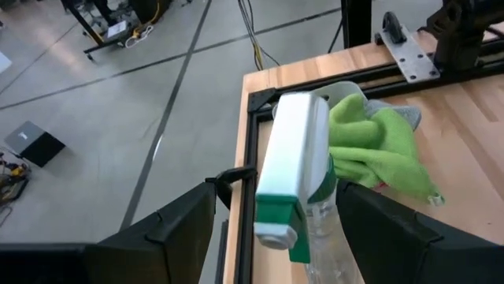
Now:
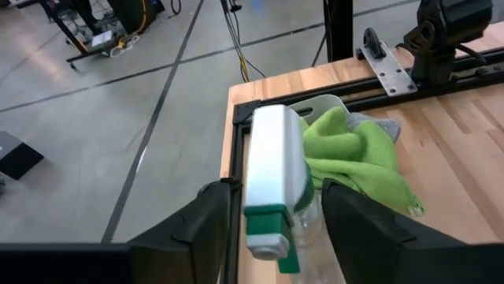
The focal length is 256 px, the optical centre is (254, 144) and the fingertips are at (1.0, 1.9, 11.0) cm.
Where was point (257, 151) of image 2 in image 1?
[276, 139]
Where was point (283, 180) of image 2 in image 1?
[299, 170]
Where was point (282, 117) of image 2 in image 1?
[307, 104]
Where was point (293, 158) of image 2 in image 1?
[314, 146]
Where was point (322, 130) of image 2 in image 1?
[339, 118]
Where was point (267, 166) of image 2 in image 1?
[285, 154]
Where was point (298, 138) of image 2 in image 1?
[324, 126]
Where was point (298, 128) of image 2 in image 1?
[324, 115]
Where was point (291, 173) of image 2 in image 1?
[311, 162]
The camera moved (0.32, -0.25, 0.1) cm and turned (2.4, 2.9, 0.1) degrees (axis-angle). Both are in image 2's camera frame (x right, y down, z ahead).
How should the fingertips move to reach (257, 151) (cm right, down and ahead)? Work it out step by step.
Same point in image 1: (276, 139)
Lens distortion: small
Without the rotation = (276, 139) rotated by (-2.4, -2.9, -0.1) degrees = (263, 150)
Shift in x = 263 - 257 = 6 px, too small to triangulate
Estimated depth: about 11.1 cm
Right of the camera = (x - centre x) * depth / focal length = (257 - 254) * 11.1 / 256 = 0.1 cm
Down from the camera = (y - centre y) * depth / focal length = (151 - 144) * 11.1 / 256 = 0.3 cm
Offset = (right, down, depth) - fingertips = (0.1, 0.3, 11.1) - (1.0, 1.9, 11.0) = (-0.9, -1.6, 0.1) cm
If I closed now, would that point be between the fingertips? maybe
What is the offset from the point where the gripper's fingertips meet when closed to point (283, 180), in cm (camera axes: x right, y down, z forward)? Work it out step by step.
Same point in image 1: (299, 170)
Lens distortion: small
Without the rotation = (299, 170) rotated by (-2.4, -2.9, -0.1) degrees = (286, 181)
Shift in x = 286 - 283 = 3 px, too small to triangulate
Estimated depth: about 9.8 cm
Right of the camera = (x - centre x) * depth / focal length = (283 - 254) * 9.8 / 256 = 1.1 cm
Down from the camera = (y - centre y) * depth / focal length = (180 - 144) * 9.8 / 256 = 1.4 cm
Offset = (right, down, depth) - fingertips = (1.1, 1.4, 9.8) - (1.0, 1.9, 11.0) = (0.1, -0.5, -1.2) cm
If I closed now, would that point be between the fingertips? yes
